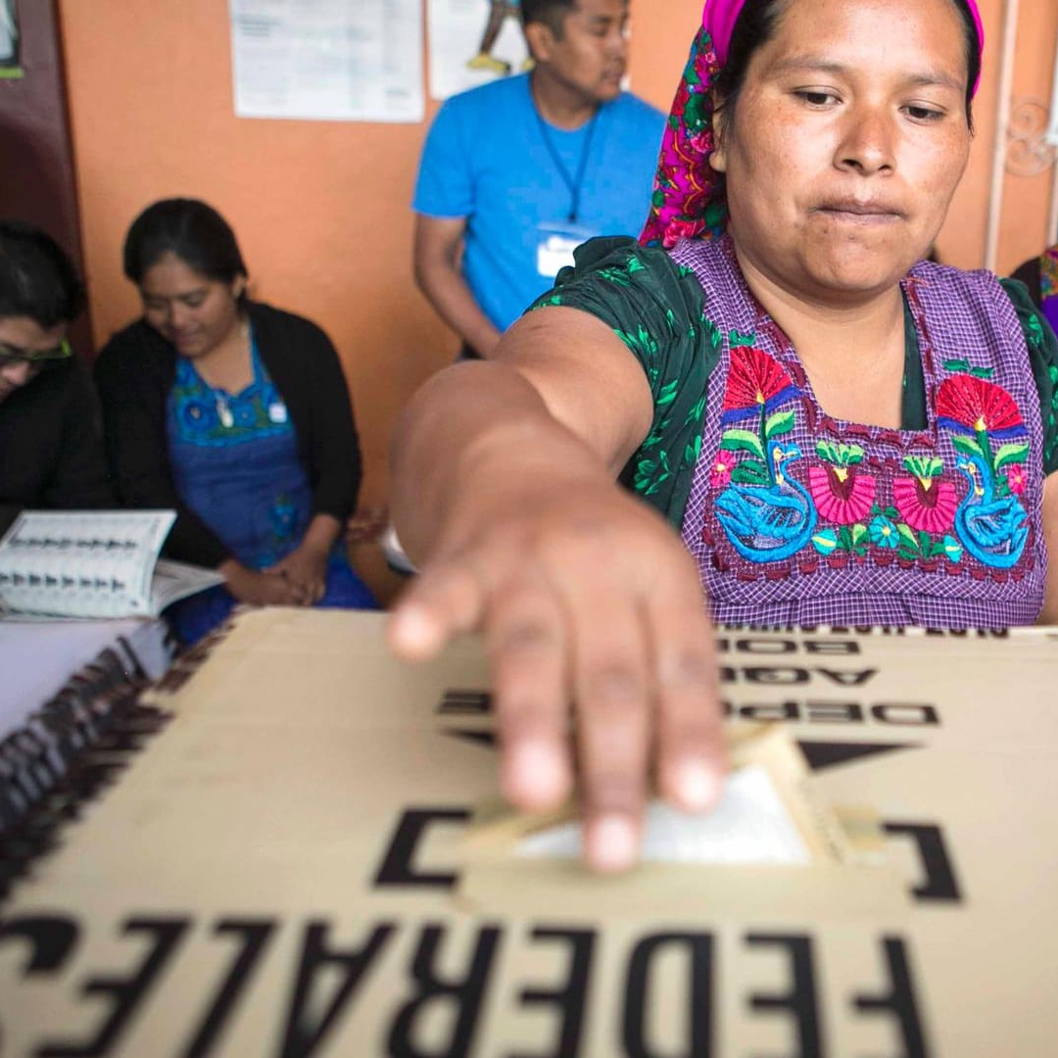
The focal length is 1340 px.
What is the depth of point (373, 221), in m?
2.69
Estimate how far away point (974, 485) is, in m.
1.07
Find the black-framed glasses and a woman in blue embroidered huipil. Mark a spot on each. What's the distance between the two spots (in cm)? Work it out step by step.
Black-framed glasses: pixel (12, 351), depth: about 179.6 cm
Woman in blue embroidered huipil: pixel (228, 424), depth: about 214.8 cm
Gap in the image plane: about 17.4 cm
Depth gap = 214.8 - 179.6 = 35.2 cm
Distance = sqrt(gap in the image plane^2 + depth gap^2) = sqrt(17.4^2 + 35.2^2) = 39.3 cm
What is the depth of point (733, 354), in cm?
107.2
